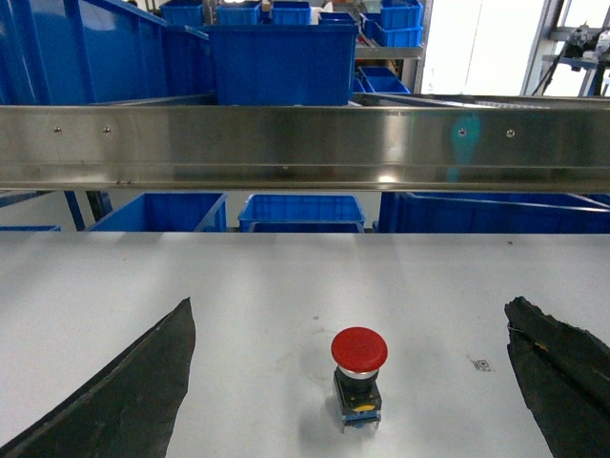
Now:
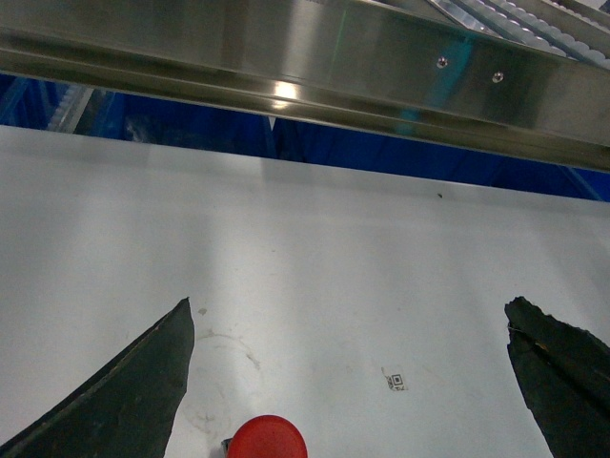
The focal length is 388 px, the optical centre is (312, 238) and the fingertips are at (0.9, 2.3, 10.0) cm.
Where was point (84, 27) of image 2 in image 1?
[222, 154]
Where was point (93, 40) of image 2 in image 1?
[230, 162]
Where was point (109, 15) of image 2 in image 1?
[239, 144]
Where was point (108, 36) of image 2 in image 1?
[239, 157]
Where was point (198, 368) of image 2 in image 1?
[315, 349]
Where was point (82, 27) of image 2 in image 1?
[220, 154]
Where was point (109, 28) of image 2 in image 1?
[240, 152]
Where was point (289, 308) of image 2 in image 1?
[382, 317]
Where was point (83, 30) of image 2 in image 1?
[221, 156]
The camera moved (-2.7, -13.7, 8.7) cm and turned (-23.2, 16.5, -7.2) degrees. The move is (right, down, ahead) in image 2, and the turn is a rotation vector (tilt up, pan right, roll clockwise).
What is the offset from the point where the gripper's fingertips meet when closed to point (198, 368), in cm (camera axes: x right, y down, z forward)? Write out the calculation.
In image 1: (315, 349)
Lens distortion: small
With the camera's turn undone = (315, 349) rotated by (23.2, -16.5, 7.2) degrees = (196, 182)
Parallax in y = 182 - 368 = -186 px
Pixels from centre = 182 - 238 = -56 px
Depth = (focal length * move down - pixels from centre * move ahead) / parallax = (388 * (-13.7) - (-56) * 8.7) / (-186) = (-5315.6 - (-487.2)) / (-186) = -4828.4 / (-186) = 26.0 cm
Right of the camera = (x - centre x) * depth / focal length = (198 - 312) * 26.0 / 388 = -7.6 cm
Down from the camera = (y - centre y) * depth / focal length = (368 - 238) * 26.0 / 388 = 8.7 cm
Offset = (right, down, depth) - fingertips = (-7.6, 8.7, 26.0) - (0.9, 2.3, 10.0) = (-8.5, 6.4, 16.0) cm
Between the fingers? no
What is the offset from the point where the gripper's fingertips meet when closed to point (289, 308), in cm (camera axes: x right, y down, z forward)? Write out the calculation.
In image 1: (382, 317)
Lens distortion: small
With the camera's turn undone = (382, 317) rotated by (23.2, -16.5, 7.2) degrees = (268, 158)
Parallax in y = 158 - 308 = -150 px
Pixels from centre = 158 - 238 = -80 px
Depth = (focal length * move down - pixels from centre * move ahead) / parallax = (388 * (-13.7) - (-80) * 8.7) / (-150) = (-5315.6 - (-696)) / (-150) = -4619.6 / (-150) = 30.8 cm
Right of the camera = (x - centre x) * depth / focal length = (289 - 312) * 30.8 / 388 = -1.8 cm
Down from the camera = (y - centre y) * depth / focal length = (308 - 238) * 30.8 / 388 = 5.6 cm
Offset = (right, down, depth) - fingertips = (-1.8, 5.6, 30.8) - (0.9, 2.3, 10.0) = (-2.7, 3.3, 20.8) cm
Between the fingers? no
